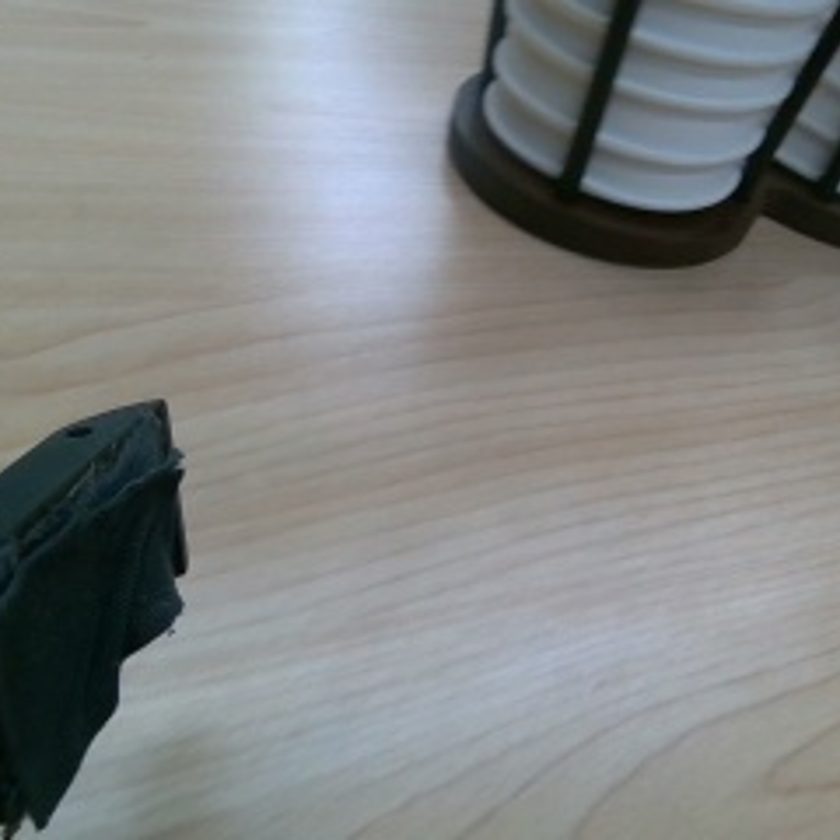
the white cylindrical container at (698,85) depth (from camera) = 19.4 cm.
